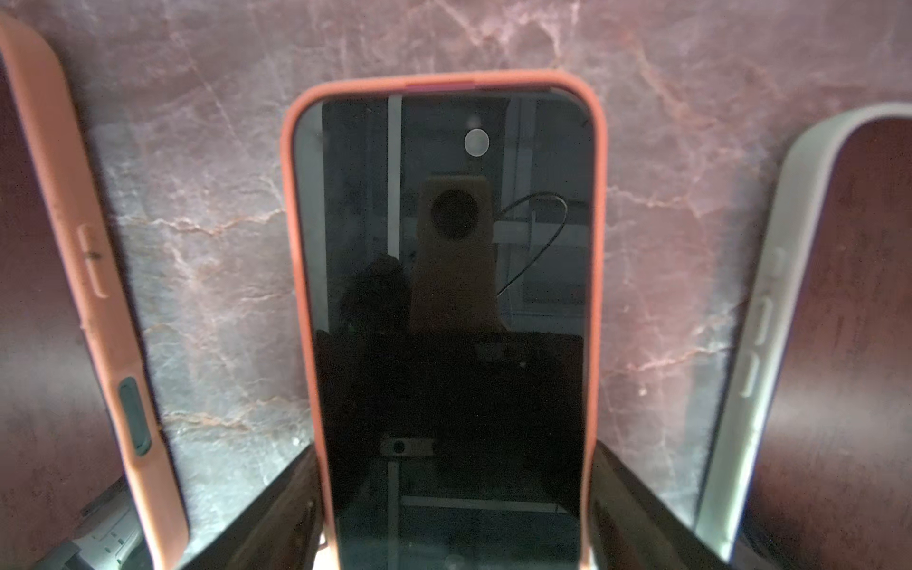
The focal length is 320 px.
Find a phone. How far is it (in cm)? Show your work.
Position in the image: (444, 175)
Edge pixels: (300, 322), (600, 319)
Size in the image = √((600 − 300)² + (322 − 319)²) = 300 px
Physical size ≈ 7.5 cm
Distance from the camera = focal length × physical size / size in the image = 320 × 7.5 / 300 = 8.0 cm
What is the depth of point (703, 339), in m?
0.09
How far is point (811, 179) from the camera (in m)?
0.07
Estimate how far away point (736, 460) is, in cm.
8.7
